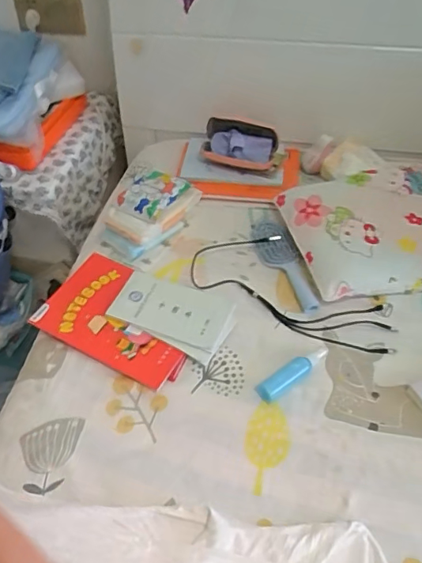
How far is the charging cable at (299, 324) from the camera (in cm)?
89.2
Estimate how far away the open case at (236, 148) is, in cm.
107.9
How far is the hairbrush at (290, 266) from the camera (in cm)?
92.1
